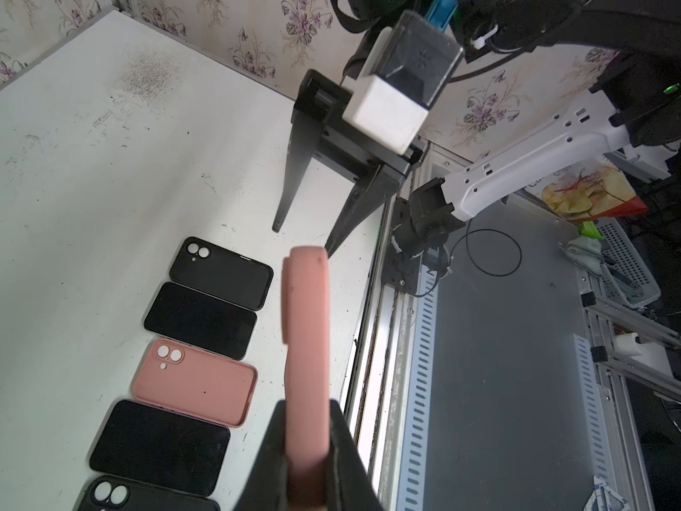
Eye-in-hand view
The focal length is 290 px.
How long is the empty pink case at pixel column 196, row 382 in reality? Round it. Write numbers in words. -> six inches
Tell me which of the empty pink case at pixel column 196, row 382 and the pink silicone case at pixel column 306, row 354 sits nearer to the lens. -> the pink silicone case
